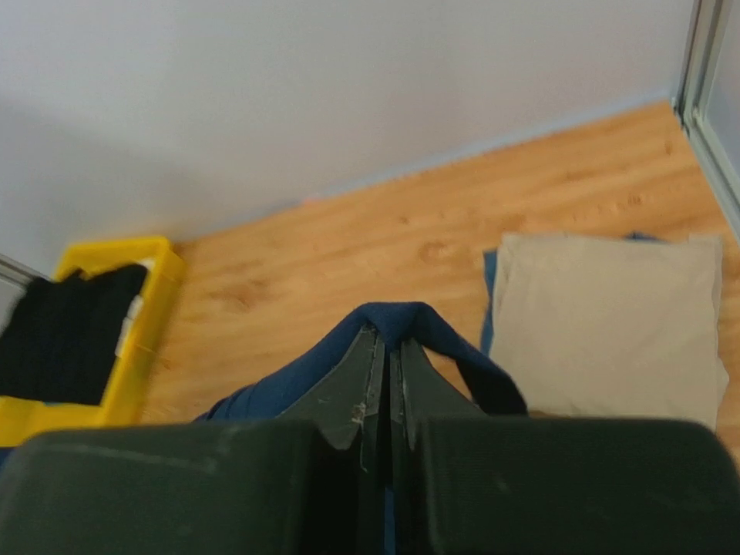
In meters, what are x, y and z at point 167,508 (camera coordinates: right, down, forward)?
(-0.013, 0.015, 0.032)

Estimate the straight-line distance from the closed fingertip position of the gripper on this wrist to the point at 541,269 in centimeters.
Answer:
47.3

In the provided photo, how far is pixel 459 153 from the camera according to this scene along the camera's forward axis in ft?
2.513

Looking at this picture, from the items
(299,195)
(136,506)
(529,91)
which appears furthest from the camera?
(299,195)

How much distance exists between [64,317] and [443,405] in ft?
2.994

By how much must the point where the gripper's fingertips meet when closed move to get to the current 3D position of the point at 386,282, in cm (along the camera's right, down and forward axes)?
(1.9, -1.0, 56.7)

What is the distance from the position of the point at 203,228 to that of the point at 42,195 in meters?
0.252

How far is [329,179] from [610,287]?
462 millimetres

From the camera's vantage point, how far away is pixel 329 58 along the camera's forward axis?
0.621m

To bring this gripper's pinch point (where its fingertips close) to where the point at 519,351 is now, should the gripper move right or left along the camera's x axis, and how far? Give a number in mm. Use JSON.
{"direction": "right", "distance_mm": 159}

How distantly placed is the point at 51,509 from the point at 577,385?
53.1 cm

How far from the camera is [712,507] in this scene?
1.16 inches

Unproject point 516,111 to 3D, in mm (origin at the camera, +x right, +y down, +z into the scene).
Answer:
(212, -239, 703)

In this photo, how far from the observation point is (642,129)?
0.669m

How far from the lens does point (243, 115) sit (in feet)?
2.278

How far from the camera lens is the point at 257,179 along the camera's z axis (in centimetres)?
80.7

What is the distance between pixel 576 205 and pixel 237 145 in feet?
1.616

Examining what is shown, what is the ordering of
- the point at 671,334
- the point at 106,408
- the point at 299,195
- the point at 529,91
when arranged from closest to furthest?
1. the point at 671,334
2. the point at 529,91
3. the point at 106,408
4. the point at 299,195

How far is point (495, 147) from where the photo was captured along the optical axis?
75.0 cm

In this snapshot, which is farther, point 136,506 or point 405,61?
point 405,61

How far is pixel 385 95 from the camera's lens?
26.48 inches

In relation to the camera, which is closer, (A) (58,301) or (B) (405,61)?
(B) (405,61)

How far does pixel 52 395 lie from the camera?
0.796 metres

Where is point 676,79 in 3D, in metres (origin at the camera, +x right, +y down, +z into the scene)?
(0.423, -0.273, 0.661)

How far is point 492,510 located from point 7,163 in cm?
93.3

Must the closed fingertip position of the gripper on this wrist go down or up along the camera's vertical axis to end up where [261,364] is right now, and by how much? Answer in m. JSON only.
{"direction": "down", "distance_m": 0.110}

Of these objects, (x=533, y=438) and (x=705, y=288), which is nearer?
(x=533, y=438)
